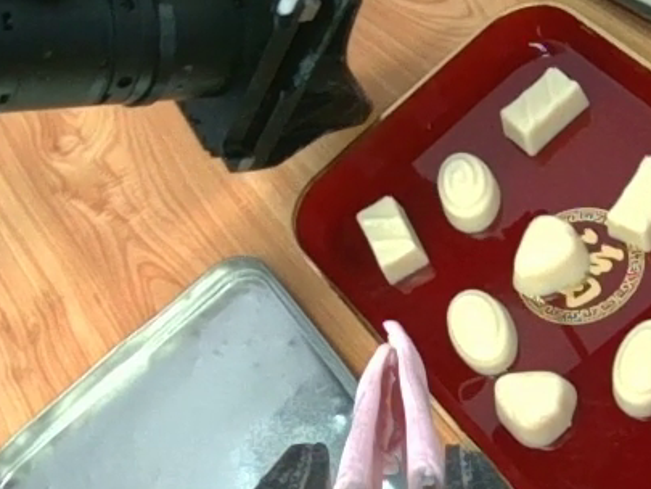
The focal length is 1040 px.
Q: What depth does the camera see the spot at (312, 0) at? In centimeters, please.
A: 40.3
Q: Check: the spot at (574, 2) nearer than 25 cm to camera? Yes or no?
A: No.
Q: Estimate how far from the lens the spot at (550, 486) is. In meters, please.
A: 0.395
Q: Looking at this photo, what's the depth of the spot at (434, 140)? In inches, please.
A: 19.8
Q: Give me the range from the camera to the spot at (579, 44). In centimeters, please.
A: 48.7
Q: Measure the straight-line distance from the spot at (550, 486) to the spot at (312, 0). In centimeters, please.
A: 20.7
